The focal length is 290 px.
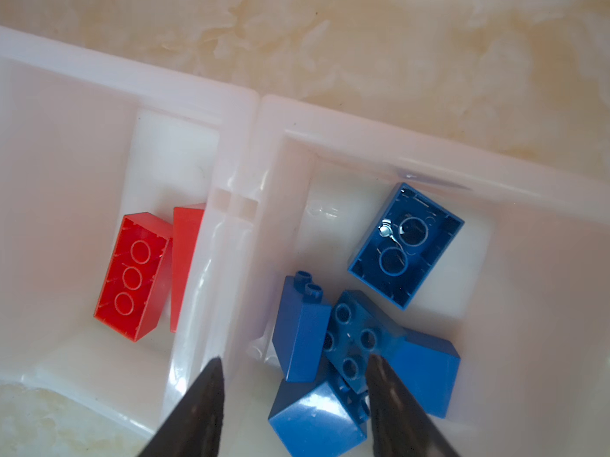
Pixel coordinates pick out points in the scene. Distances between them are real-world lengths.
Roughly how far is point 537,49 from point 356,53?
8.7cm

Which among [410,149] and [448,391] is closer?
[410,149]

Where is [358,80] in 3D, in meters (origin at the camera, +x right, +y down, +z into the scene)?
(0.029, -0.077, 0.159)

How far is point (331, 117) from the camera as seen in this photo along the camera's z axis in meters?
0.087

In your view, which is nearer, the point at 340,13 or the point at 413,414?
the point at 413,414

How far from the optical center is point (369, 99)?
6.25 inches

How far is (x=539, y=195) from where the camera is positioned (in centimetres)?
8.2

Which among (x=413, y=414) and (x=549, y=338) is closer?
(x=413, y=414)

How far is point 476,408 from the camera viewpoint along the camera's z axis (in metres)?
0.133

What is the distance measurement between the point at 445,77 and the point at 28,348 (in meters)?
0.262

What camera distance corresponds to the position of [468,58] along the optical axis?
148 millimetres

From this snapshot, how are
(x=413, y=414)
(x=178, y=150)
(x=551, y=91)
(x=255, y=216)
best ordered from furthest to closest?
(x=178, y=150) → (x=551, y=91) → (x=255, y=216) → (x=413, y=414)

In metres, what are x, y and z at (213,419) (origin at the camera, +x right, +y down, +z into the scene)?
(-0.027, 0.052, 0.088)

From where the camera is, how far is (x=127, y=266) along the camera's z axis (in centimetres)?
17.1

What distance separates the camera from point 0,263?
0.131 m

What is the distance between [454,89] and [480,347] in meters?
0.120

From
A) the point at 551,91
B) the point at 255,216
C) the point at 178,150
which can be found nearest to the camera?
the point at 255,216

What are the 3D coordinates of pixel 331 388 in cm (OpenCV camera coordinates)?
(1.2, 7.1, 14.6)

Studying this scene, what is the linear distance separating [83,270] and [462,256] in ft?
0.727

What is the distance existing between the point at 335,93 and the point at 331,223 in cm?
6.8

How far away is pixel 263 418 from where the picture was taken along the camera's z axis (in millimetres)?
178

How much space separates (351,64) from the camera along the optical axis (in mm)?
158

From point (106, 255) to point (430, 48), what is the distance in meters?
0.229
